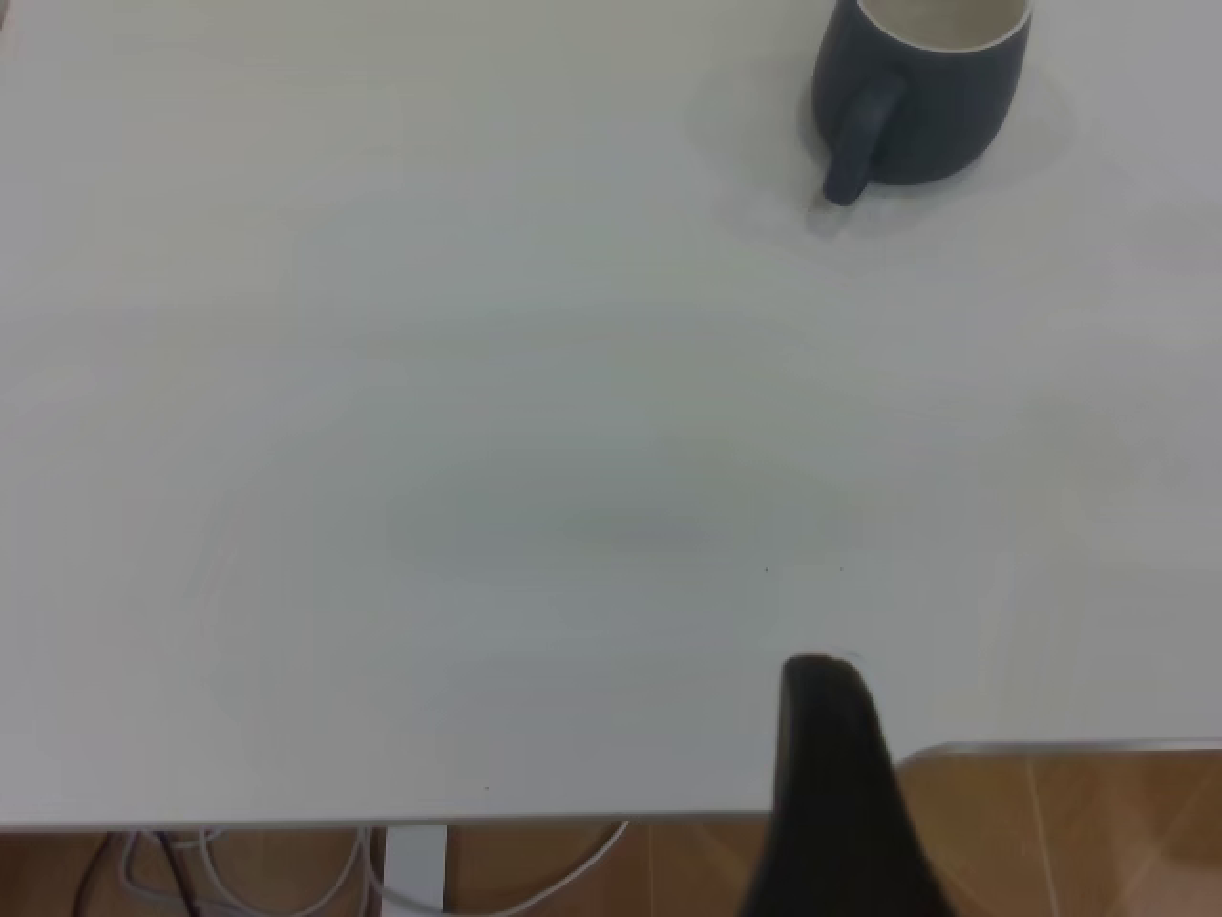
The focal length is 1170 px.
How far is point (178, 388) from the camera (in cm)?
52.9
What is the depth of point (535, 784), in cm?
45.9
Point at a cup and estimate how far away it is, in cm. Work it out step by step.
Pixel: (913, 75)
Edge pixels: (814, 103), (1009, 103)
Size in the image = 1009 - 814 = 195 px
True size ~ 8.9 cm
Distance from the camera = focal length * true size / size in the image = 1170 * 8.9 / 195 = 53.4 cm
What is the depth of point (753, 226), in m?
0.57
